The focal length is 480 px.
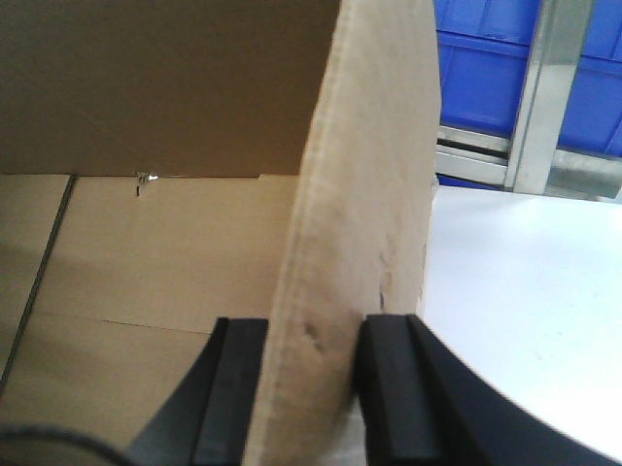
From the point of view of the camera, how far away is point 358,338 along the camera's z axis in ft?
0.33

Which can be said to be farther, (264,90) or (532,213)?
(532,213)

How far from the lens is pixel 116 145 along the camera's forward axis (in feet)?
1.16

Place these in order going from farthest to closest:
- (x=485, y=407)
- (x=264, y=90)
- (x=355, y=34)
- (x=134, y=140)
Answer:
1. (x=134, y=140)
2. (x=264, y=90)
3. (x=355, y=34)
4. (x=485, y=407)

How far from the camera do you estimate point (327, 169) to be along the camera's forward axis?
0.08m

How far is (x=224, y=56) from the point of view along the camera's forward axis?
23.4 cm

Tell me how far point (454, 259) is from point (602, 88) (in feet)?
1.02

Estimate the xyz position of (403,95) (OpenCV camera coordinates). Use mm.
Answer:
(27, -35, 139)

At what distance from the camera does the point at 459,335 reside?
58.5 centimetres

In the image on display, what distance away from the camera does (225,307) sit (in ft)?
1.15

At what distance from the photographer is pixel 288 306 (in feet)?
0.25

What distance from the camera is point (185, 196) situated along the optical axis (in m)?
0.39

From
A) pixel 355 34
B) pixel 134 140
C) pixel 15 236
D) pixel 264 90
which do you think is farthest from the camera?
pixel 15 236

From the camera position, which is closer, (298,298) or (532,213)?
(298,298)

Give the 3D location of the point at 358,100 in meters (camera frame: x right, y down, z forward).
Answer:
(0.009, -0.023, 0.095)

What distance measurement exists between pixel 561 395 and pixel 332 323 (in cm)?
53.0

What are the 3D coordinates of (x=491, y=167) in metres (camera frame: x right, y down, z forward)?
(0.302, -0.082, 0.810)

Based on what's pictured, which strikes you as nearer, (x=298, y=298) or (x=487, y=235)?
(x=298, y=298)

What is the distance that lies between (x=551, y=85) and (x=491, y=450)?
753 millimetres

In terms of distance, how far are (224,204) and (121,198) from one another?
96 mm

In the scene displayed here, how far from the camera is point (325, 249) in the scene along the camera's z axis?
82mm

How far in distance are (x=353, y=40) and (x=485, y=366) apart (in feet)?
1.75

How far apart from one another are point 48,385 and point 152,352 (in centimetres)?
8.8
